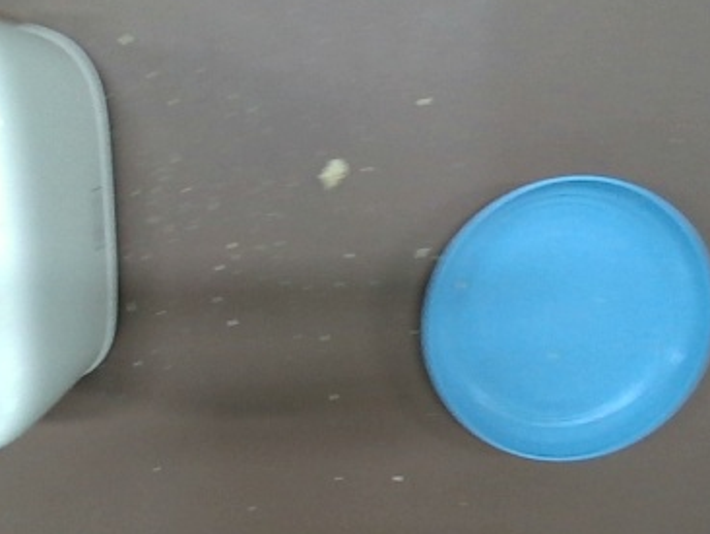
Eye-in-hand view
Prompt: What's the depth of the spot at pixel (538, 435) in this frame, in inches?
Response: 21.1in.

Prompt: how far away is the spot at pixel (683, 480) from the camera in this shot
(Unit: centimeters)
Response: 56.3cm.

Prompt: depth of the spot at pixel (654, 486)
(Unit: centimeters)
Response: 56.2cm.

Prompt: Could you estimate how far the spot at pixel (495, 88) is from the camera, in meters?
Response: 0.502m.

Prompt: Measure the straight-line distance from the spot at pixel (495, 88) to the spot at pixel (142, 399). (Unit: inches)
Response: 12.7in.

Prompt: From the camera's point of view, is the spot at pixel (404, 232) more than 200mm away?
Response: Yes.

